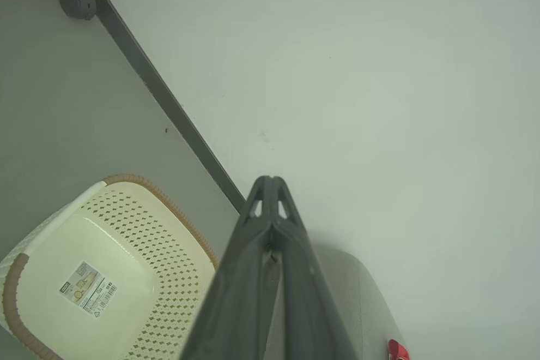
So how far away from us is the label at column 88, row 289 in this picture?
42.2 centimeters
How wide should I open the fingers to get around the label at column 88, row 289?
7.9 centimeters
